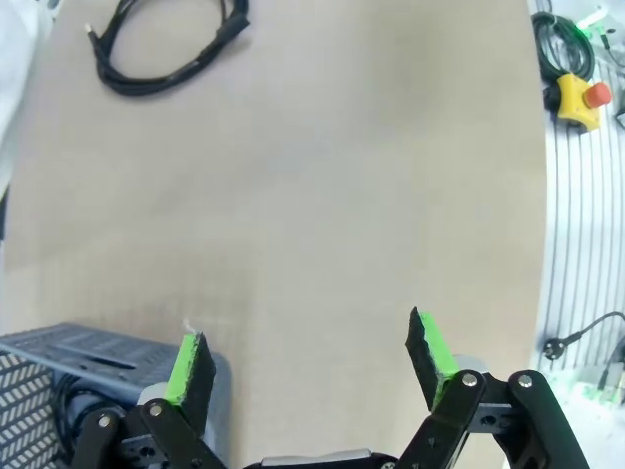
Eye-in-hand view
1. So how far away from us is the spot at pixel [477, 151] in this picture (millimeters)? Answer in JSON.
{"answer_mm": 333}
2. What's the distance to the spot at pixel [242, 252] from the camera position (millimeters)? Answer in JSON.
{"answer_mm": 320}
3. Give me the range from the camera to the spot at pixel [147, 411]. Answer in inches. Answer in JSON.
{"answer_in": 3.4}
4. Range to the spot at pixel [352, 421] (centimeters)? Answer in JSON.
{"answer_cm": 31.9}
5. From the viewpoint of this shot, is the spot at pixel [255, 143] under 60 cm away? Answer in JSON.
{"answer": true}
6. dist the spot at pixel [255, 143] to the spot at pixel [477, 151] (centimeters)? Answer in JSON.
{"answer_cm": 21.8}
